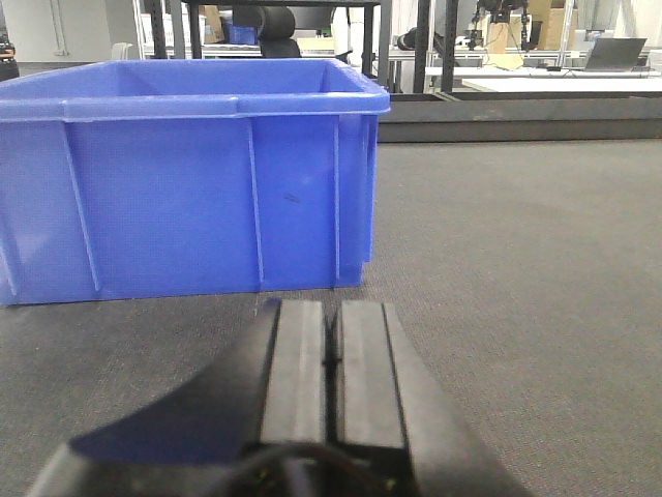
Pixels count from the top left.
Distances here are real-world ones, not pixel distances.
* **straight-line distance pixel x=175, y=408 to pixel x=94, y=296:** 0.391 metres
* **pixel x=137, y=121 camera range:** 0.378 metres
* **pixel x=196, y=274 distance from viewpoint:** 0.433 metres
